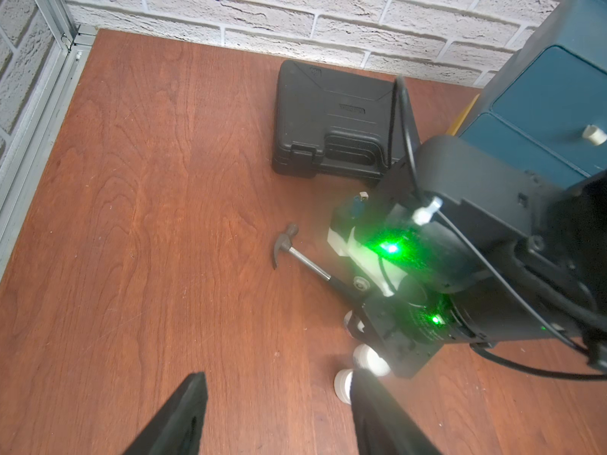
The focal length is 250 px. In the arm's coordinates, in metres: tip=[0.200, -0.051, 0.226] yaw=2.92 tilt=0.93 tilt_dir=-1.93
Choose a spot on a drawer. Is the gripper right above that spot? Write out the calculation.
Drawer: pixel (563, 95)
Going straight down, the gripper lands at: (248, 369)
Error right in the image ≈ 0.297 m
Error up in the image ≈ 0.235 m
Image right, in the arm's axes = (cos(yaw), sin(yaw)) = (cos(2.92), sin(2.92)) = (-0.976, 0.220)
Image up, in the arm's axes = (-sin(yaw), cos(yaw)) = (-0.220, -0.976)
Move = error right · image right + error up · image up = 0.297 · (-0.976, 0.220) + 0.235 · (-0.220, -0.976) = (-0.342, -0.164) m
New position = tip + move = (0.200, -0.051) + (-0.342, -0.164) = (-0.142, -0.215) m
Distance to move = √((-0.342)² + (-0.164)²) = 0.379 m
Lined up (within 0.02 m)? 0.379 ≥ 0.02, so no
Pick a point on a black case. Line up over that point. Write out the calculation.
Black case: pixel (335, 108)
Going straight down, the gripper lands at: (248, 369)
Error right in the image ≈ 0.114 m
Error up in the image ≈ 0.340 m
Image right, in the arm's axes = (cos(yaw), sin(yaw)) = (cos(2.92), sin(2.92)) = (-0.976, 0.220)
Image up, in the arm's axes = (-sin(yaw), cos(yaw)) = (-0.220, -0.976)
Move = error right · image right + error up · image up = 0.114 · (-0.976, 0.220) + 0.340 · (-0.220, -0.976) = (-0.186, -0.307) m
New position = tip + move = (0.200, -0.051) + (-0.186, -0.307) = (0.014, -0.358) m
Distance to move = √((-0.186)² + (-0.307)²) = 0.359 m
Lined up already (within 0.02 m)? 0.359 ≥ 0.02, so no
